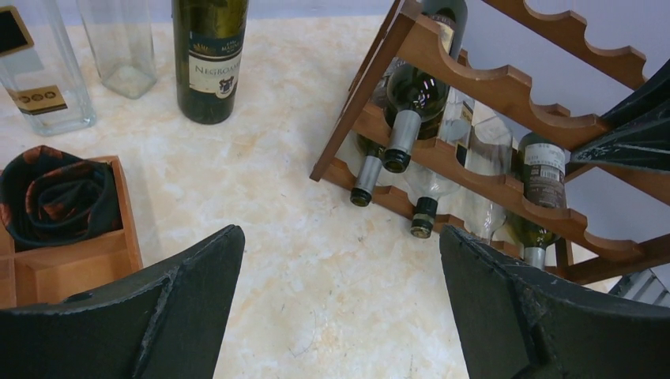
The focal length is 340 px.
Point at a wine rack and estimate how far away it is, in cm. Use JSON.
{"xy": [408, 35], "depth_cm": 28.9}
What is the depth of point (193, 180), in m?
0.424
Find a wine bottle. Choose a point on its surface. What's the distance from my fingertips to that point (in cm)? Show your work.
Where the fingertips would meet: pixel (340, 233), depth ≈ 14.9 cm
Wine bottle: pixel (208, 20), depth ≈ 33.4 cm
Forward = object depth - fingertip depth = 33.4 - 14.9 = 18.5 cm
Right of the fingertips ≈ -13.1 cm
Down from the fingertips ≈ -18.6 cm
Distance = √(forward² + right² + down²) = √(18.5² + (-13.1)² + (-18.6)²) = 29.3 cm
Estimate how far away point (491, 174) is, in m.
0.441
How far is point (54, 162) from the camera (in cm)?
31.0
